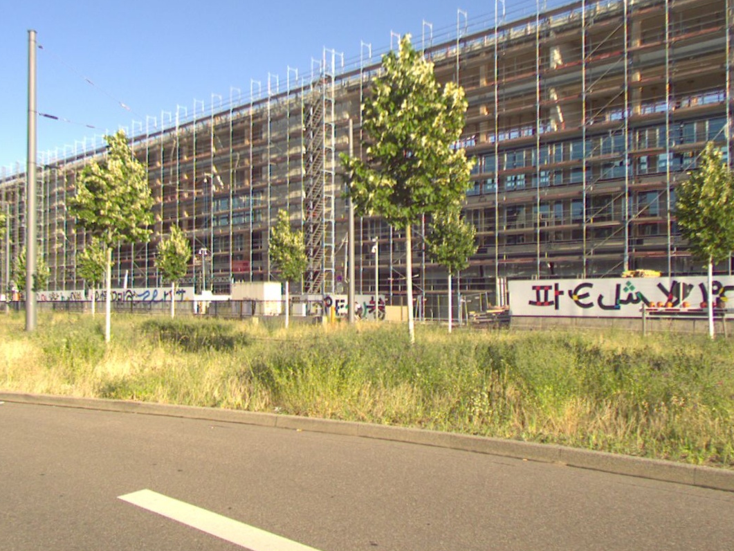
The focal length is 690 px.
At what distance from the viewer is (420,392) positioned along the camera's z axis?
27.9 feet

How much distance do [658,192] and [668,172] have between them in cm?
190

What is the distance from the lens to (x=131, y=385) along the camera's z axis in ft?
28.2

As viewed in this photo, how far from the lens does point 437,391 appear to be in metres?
8.53

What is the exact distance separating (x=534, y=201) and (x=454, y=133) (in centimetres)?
3741

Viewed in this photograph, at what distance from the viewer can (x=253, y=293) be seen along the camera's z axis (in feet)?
191

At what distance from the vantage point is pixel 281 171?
65.3m

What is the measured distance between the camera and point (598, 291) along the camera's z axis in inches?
1518

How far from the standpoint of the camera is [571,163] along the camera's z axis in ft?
148

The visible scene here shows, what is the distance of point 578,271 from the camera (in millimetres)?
46324

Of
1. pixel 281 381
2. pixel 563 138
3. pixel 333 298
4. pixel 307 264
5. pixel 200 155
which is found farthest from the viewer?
pixel 200 155

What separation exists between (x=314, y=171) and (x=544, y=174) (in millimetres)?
24197

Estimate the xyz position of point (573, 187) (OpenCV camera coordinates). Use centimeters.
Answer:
(1357, -559, 4691)

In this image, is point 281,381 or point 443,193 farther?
point 443,193

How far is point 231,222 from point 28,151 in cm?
4920

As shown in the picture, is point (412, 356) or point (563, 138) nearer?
point (412, 356)

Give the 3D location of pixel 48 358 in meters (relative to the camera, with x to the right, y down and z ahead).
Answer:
(-5.95, 1.50, 12.43)

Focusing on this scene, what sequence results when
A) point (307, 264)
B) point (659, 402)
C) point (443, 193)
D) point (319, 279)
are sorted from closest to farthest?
point (659, 402) < point (443, 193) < point (307, 264) < point (319, 279)

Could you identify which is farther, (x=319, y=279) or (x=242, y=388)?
(x=319, y=279)

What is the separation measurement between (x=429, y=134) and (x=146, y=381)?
17.5 ft

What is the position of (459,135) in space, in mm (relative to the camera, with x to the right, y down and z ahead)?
(1421, -2106, 10867)

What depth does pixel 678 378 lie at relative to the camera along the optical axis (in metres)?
7.97

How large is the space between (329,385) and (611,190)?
39.0 metres
